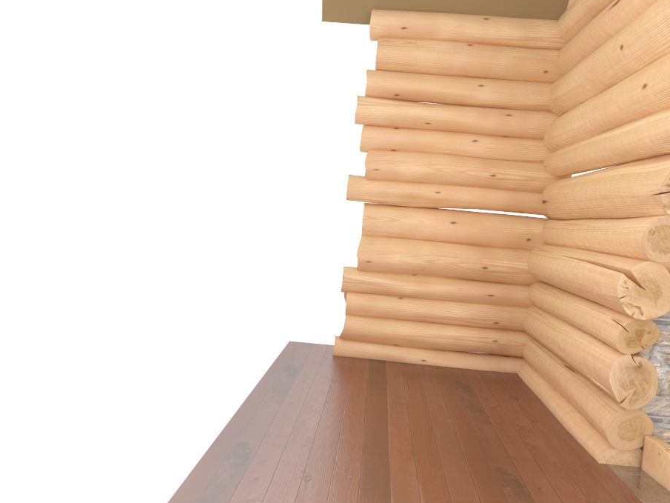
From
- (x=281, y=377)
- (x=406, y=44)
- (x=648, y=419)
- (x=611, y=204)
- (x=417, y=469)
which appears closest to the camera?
(x=417, y=469)

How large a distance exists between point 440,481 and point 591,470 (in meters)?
1.32

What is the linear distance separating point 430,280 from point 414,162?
1.49 metres

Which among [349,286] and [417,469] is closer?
[417,469]

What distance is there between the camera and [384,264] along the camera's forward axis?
8.22 m

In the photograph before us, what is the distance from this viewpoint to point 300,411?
592 centimetres

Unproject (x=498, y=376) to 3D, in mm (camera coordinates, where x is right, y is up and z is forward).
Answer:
(1983, -1515, 7937)

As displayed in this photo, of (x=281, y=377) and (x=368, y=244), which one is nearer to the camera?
(x=281, y=377)

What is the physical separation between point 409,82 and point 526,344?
3.56 metres

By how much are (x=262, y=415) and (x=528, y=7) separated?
18.9 ft

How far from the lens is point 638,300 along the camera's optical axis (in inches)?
198

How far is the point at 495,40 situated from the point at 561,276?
324cm

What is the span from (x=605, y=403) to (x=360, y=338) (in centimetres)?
353

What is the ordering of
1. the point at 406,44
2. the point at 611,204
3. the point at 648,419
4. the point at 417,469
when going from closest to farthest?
the point at 417,469, the point at 648,419, the point at 611,204, the point at 406,44

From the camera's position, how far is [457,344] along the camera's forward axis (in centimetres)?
824

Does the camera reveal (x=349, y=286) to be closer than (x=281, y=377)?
No

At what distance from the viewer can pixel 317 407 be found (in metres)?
6.09

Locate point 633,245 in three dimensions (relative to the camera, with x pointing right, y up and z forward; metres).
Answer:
(2.35, 0.05, 5.12)

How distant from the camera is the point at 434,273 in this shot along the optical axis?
825 cm

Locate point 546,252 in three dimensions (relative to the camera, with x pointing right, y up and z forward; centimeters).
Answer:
(239, -2, 735)

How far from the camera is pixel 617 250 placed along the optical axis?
557cm

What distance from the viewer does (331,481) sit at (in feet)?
14.5

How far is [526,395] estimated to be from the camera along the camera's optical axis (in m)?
7.11
